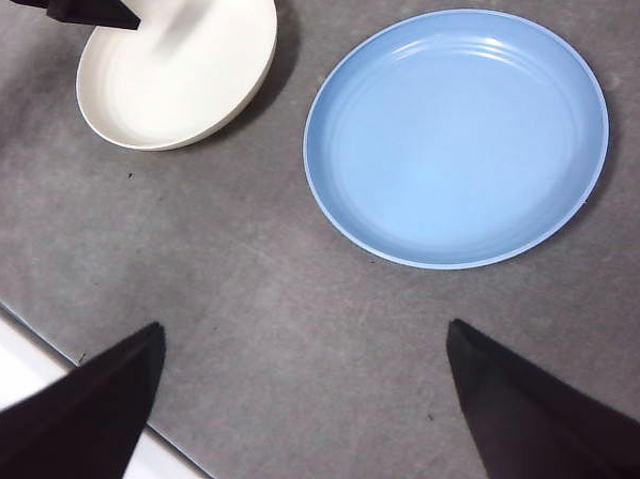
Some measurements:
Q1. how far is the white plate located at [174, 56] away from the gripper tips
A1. Approximately 40.0 centimetres

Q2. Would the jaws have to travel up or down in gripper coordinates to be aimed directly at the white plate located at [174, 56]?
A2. Up

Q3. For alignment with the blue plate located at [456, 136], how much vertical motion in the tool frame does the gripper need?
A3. 0.3 centimetres up

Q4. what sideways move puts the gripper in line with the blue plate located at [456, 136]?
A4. 10.8 centimetres right

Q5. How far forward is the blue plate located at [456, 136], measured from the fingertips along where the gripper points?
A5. Approximately 24.4 centimetres

